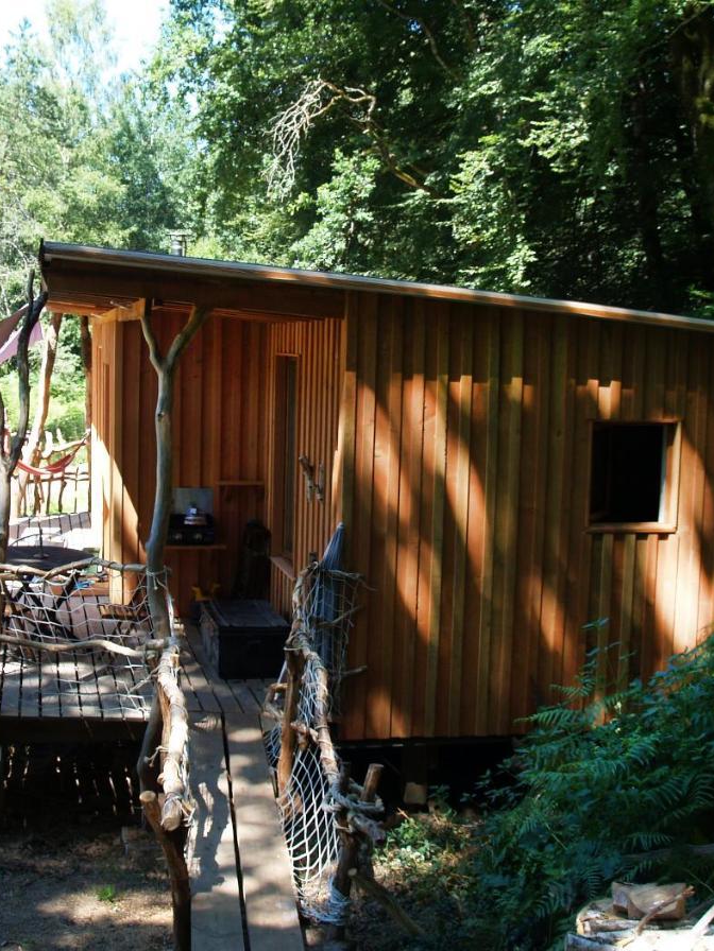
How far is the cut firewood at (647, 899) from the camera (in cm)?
399.2
